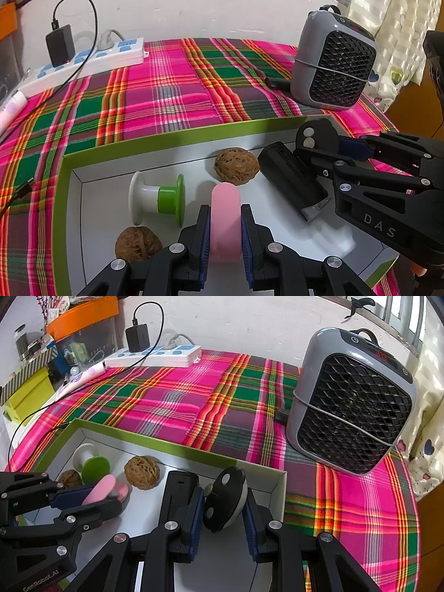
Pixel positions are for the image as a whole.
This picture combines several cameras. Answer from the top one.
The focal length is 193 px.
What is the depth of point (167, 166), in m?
0.146
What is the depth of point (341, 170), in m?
0.104
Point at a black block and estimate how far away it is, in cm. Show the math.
Location: (293, 180)
Opposite edges: (279, 192), (307, 166)
Apparent span = √((307 − 279)² + (192 − 166)²) = 38 px
Physical span ≈ 2.9 cm
Depth = focal length × physical span ÷ apparent span = 193 × 2.9 ÷ 38 = 14.7 cm
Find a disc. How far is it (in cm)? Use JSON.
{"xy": [317, 135], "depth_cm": 15.2}
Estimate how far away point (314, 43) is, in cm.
16.6
